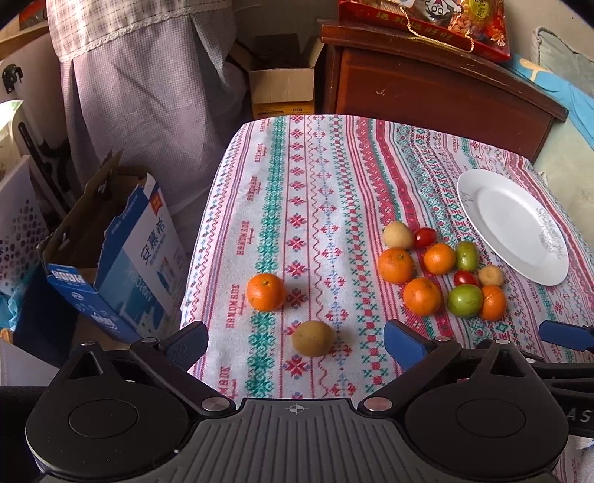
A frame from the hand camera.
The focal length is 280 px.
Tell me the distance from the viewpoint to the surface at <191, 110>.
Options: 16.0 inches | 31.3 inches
16.0 inches
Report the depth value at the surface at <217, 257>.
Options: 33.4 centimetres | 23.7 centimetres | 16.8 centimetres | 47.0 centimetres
23.7 centimetres
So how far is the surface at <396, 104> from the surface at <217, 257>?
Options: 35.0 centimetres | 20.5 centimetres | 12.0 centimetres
35.0 centimetres
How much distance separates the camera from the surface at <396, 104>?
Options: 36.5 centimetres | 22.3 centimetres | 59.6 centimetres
36.5 centimetres
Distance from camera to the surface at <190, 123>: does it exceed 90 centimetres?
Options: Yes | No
No
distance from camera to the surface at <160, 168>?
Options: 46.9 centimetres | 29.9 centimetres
46.9 centimetres
